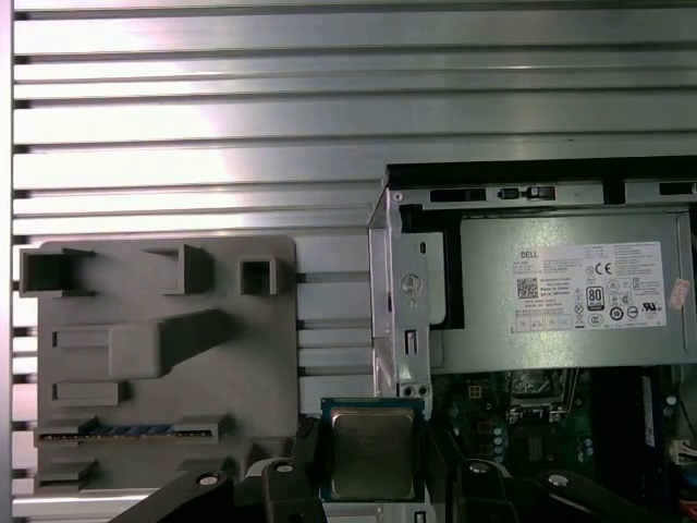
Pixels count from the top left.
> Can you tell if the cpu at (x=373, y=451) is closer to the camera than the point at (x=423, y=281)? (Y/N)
Y
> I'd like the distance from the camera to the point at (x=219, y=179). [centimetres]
Roughly 37.6 centimetres from the viewpoint.
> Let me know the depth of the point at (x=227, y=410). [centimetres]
It's 36.2 centimetres away.
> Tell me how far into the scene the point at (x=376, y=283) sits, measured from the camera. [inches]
Around 14.3 inches.
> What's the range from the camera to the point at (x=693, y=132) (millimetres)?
Maybe 378 millimetres.
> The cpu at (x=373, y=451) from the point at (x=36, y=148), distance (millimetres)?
Around 403 millimetres, point to point.
